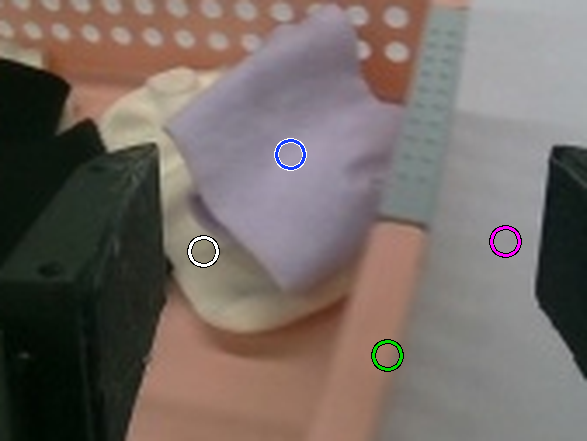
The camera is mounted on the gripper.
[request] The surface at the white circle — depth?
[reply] 25.2 centimetres
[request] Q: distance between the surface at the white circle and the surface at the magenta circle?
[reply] 10.0 centimetres
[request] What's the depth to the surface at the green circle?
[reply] 13.7 centimetres
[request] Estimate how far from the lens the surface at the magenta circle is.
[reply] 25.3 centimetres
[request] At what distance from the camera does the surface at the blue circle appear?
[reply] 24.0 centimetres
